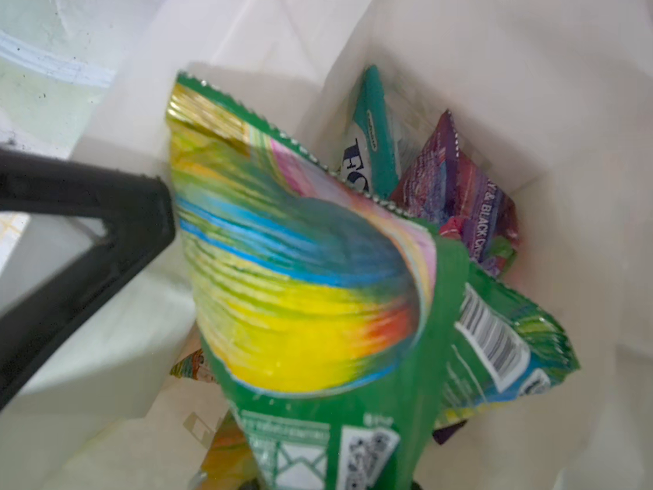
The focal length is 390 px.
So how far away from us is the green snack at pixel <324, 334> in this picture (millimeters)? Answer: Close to 75 millimeters.
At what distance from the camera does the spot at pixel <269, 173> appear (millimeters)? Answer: Estimated at 90 millimeters.
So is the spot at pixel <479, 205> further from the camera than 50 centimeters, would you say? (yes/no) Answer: no
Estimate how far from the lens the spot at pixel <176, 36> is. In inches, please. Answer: Around 3.7 inches.
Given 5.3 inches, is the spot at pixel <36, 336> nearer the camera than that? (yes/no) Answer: yes
